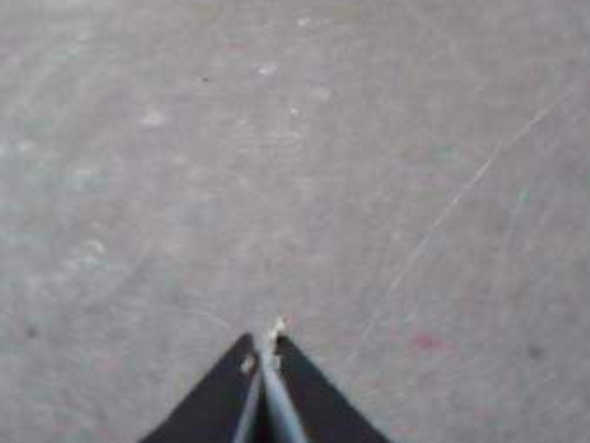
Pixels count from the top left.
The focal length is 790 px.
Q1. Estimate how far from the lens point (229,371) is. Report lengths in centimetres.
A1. 11.2 centimetres

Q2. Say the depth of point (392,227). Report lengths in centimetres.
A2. 35.8 centimetres

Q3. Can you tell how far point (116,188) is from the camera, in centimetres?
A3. 40.6 centimetres

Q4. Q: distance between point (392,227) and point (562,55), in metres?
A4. 0.206 metres

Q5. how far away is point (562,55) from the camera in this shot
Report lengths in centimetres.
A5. 48.9 centimetres

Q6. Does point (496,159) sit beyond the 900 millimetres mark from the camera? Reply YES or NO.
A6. NO

